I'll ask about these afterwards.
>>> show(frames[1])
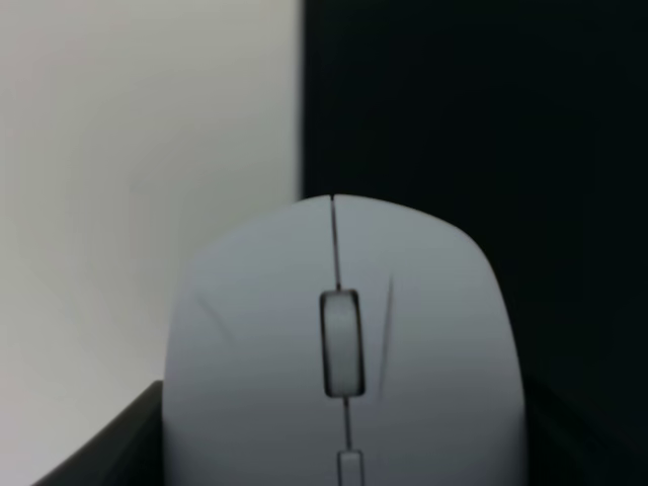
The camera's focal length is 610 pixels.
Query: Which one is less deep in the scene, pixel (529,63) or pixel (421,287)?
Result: pixel (421,287)
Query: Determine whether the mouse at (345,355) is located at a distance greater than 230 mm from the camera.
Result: no
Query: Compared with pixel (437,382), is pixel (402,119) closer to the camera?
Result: no
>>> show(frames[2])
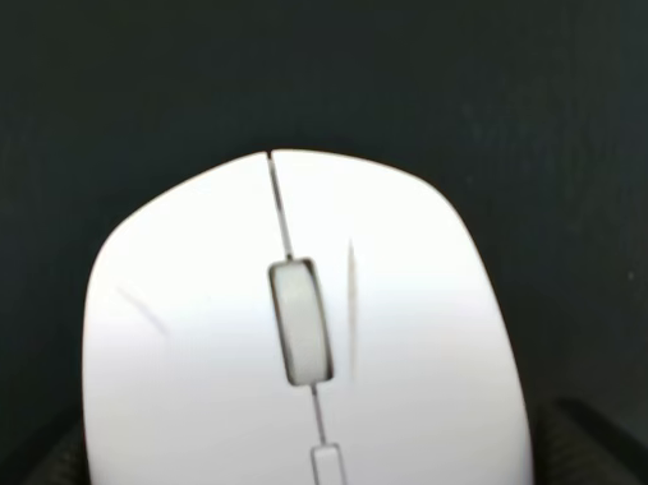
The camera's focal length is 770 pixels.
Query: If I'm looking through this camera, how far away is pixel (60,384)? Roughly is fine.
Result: 106 mm
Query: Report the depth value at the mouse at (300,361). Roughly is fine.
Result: 95 mm
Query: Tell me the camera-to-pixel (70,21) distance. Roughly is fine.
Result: 97 mm
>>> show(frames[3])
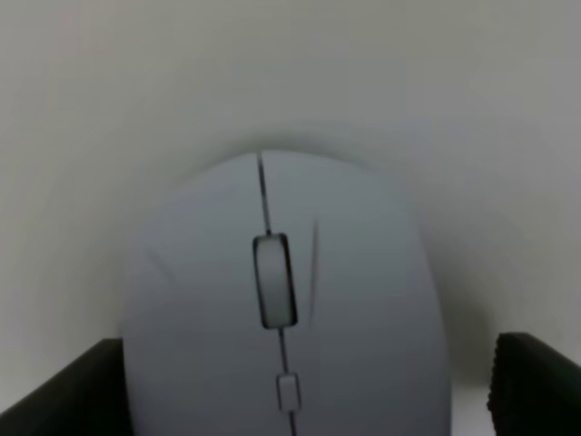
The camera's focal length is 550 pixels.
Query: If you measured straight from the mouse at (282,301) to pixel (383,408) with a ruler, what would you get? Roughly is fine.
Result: 25 mm
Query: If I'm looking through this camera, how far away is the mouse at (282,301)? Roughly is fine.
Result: 99 mm
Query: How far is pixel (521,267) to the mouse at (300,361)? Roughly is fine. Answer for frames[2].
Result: 41 mm
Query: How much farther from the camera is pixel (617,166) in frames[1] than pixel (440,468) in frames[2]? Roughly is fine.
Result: 92 mm
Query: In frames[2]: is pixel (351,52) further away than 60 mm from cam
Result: yes
